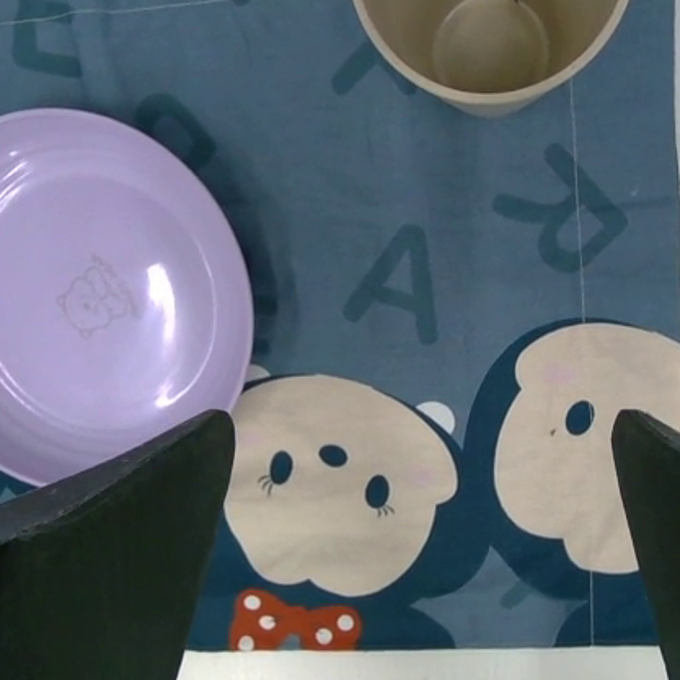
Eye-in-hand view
### Is the target, the beige cup at (491, 17), left or right of where the fingers are?
right

### How far should I advance the hand so its fingertips are level with the beige cup at (491, 17) (inches)? Number only.
9.3

